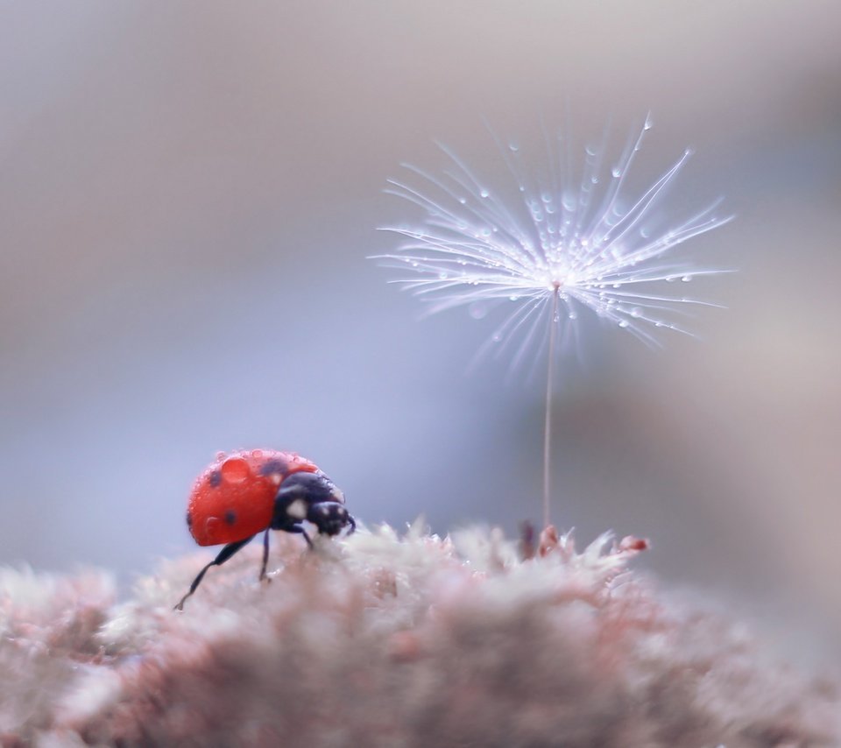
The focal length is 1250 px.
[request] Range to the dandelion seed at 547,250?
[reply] Approx. 2.1 in.
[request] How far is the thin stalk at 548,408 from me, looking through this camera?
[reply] Approx. 1.8 in.
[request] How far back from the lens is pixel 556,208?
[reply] Approx. 2.1 in.
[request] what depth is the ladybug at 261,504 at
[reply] Approx. 1.8 in.
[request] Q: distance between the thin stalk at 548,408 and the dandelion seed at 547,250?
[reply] Approx. 0.3 in.
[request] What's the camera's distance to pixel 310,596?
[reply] Approx. 1.5 in.
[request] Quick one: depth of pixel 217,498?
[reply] Approx. 1.9 in.
